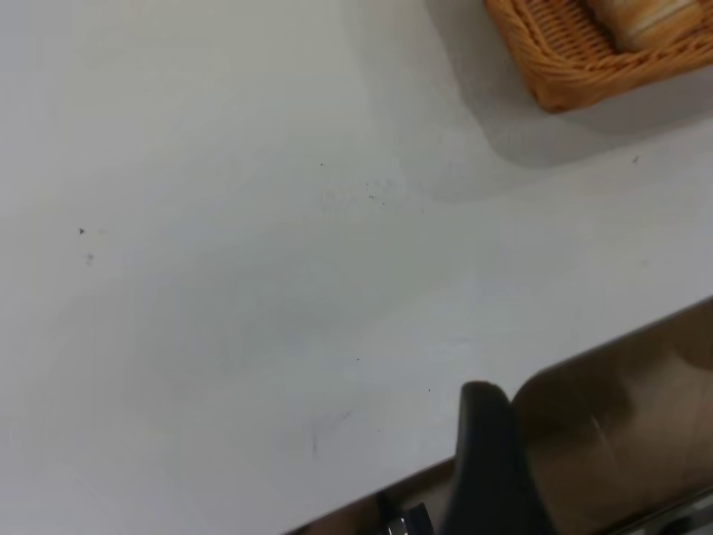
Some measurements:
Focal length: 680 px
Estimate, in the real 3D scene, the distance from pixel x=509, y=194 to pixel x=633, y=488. Around 73.6 centimeters.
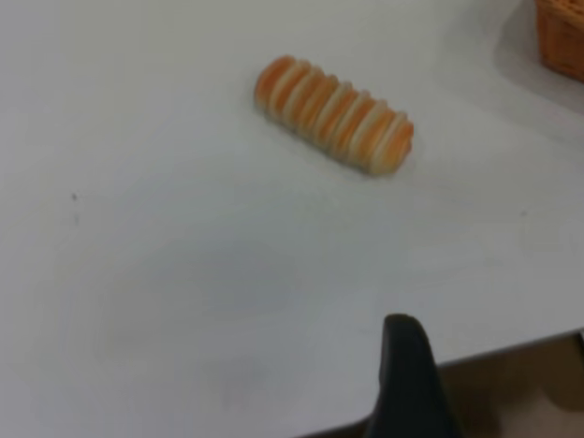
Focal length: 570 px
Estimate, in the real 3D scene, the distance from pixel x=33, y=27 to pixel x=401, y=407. Around 55.4 centimeters.
